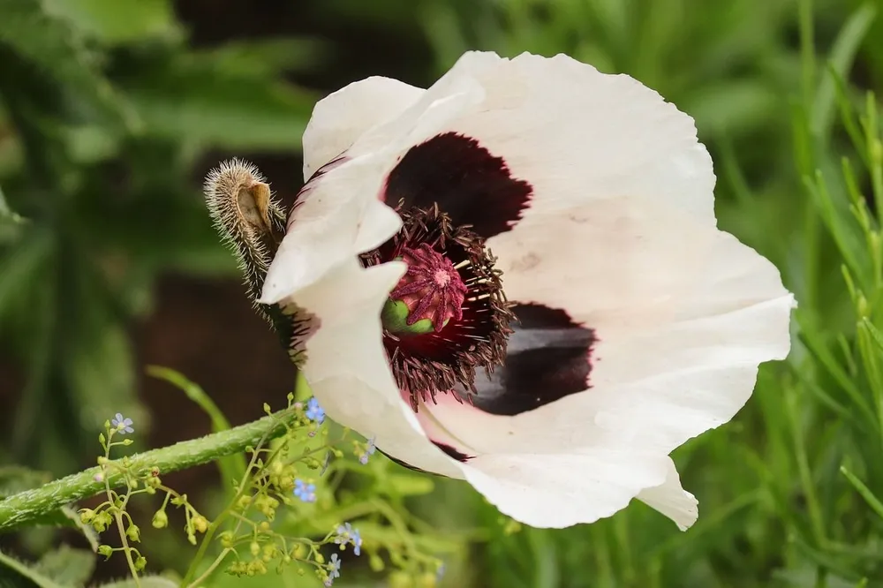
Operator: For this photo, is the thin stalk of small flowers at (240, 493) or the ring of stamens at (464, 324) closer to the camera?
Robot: the thin stalk of small flowers
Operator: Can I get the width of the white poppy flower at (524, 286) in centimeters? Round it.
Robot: 11 cm
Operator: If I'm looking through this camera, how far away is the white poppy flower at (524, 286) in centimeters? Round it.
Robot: 35 cm
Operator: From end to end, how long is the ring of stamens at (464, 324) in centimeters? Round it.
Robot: 4 cm
